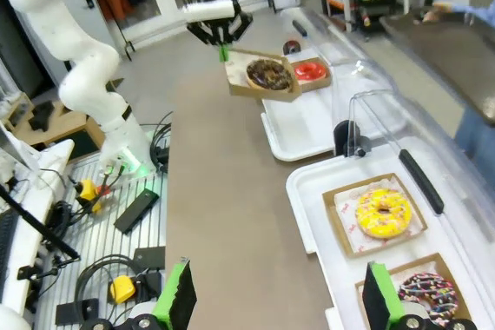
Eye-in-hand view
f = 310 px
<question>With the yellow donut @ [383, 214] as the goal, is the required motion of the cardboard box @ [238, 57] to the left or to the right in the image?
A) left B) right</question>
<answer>B)</answer>
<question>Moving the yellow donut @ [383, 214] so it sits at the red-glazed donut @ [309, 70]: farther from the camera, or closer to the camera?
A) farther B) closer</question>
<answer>A)</answer>
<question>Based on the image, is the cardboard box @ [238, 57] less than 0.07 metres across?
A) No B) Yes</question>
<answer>A)</answer>
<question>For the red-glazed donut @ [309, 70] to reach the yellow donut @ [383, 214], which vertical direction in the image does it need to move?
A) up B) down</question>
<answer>B)</answer>
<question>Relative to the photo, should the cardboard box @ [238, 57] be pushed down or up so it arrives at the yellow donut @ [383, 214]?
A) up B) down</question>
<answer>B)</answer>
